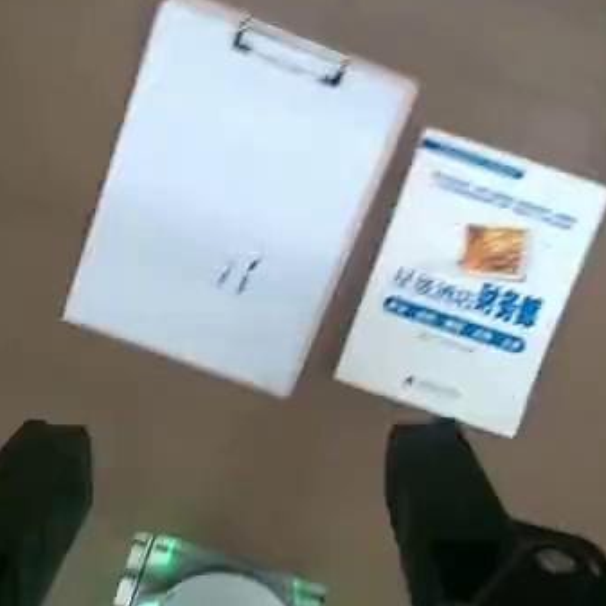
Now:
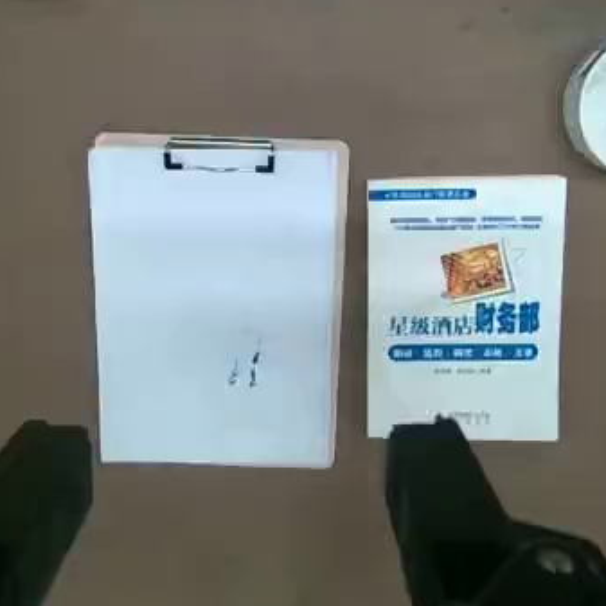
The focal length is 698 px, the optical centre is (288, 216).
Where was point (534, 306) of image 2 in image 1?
[537, 303]
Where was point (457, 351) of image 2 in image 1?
[449, 322]
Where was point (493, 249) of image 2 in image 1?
[519, 234]
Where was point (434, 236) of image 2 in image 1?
[467, 203]
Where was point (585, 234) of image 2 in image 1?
out of view
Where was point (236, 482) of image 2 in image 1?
[189, 383]
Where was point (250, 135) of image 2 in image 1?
[327, 45]
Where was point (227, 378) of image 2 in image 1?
[216, 278]
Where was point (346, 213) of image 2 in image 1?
[393, 151]
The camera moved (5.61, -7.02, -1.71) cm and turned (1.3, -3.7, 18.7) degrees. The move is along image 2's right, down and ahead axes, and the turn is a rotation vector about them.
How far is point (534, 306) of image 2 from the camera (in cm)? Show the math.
Same point in image 1: (537, 303)
Lens distortion: small
Corrected for the turn = (537, 303) rotated by (-1.3, 3.7, -18.7) degrees = (607, 227)
Shift in y = 227 - 306 = -79 px
Pixels from centre = 227 - 216 = 11 px
Depth = (focal length × move down - pixels from centre × move ahead) / shift = (698 × (-7.02) - 11 × (-1.71)) / (-79) = (-4899.96 - (-18.81)) / (-79) = -4881.15 / (-79) = 61.8 cm
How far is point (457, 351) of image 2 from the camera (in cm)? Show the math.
Same point in image 1: (449, 322)
Lens distortion: small
Corrected for the turn = (449, 322) rotated by (-1.3, 3.7, -18.7) degrees = (526, 274)
Shift in y = 274 - 351 = -77 px
Pixels from centre = 274 - 216 = 58 px
Depth = (focal length × move down - pixels from centre × move ahead) / shift = (698 × (-7.02) - 58 × (-1.71)) / (-77) = (-4899.96 - (-99.18)) / (-77) = -4800.78 / (-77) = 62.3 cm
